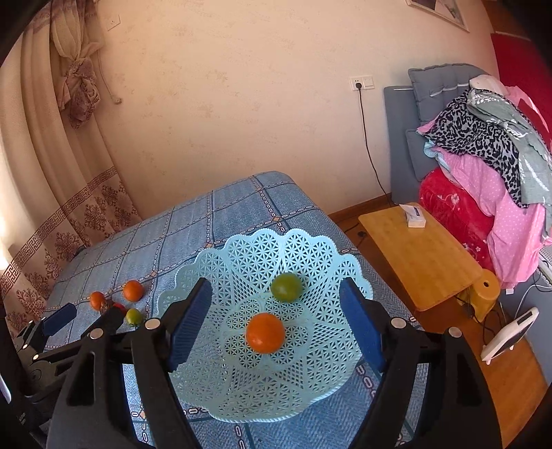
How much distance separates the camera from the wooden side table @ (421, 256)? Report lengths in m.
0.703 m
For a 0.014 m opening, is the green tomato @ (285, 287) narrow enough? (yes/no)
no
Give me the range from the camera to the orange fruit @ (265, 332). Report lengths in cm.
17.5 cm
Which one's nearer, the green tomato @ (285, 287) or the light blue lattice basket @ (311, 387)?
the light blue lattice basket
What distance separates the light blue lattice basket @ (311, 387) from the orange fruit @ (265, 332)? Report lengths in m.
0.067 m
